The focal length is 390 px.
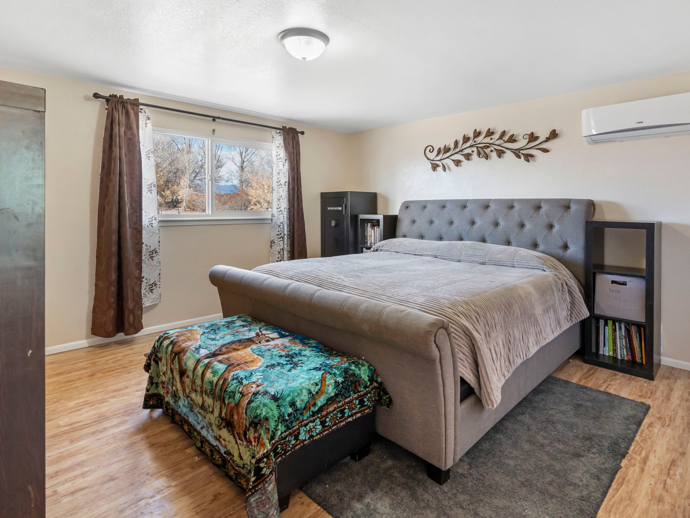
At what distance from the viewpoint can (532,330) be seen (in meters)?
2.11

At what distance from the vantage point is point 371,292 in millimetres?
2043

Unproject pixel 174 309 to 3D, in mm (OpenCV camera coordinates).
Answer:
(-1625, 480, 3744)

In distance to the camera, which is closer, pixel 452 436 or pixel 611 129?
pixel 452 436

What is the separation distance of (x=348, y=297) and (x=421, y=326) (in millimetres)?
479

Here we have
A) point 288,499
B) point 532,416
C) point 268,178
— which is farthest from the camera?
point 268,178

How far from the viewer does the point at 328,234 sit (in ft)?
15.5

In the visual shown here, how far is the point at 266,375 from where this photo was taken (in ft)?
5.25

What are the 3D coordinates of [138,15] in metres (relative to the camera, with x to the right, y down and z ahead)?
(-1.07, -1.27, 2.05)

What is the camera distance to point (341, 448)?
164 centimetres

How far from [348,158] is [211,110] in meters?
1.90

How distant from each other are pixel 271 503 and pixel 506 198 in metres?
3.19

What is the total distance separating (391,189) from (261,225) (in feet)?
5.23

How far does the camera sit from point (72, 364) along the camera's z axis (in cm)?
294

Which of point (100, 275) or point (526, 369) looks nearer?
point (526, 369)

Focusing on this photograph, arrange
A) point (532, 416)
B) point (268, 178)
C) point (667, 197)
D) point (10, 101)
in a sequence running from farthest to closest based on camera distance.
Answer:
1. point (268, 178)
2. point (667, 197)
3. point (532, 416)
4. point (10, 101)

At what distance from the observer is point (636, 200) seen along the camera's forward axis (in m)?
2.83

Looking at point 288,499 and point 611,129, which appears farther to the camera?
point 611,129

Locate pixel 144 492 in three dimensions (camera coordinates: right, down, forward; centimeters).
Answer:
(-81, 95, 160)

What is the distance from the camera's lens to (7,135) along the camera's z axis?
58 cm

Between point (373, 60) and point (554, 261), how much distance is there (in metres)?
1.93

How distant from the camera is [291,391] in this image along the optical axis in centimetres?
146

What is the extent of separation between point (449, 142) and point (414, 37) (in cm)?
186
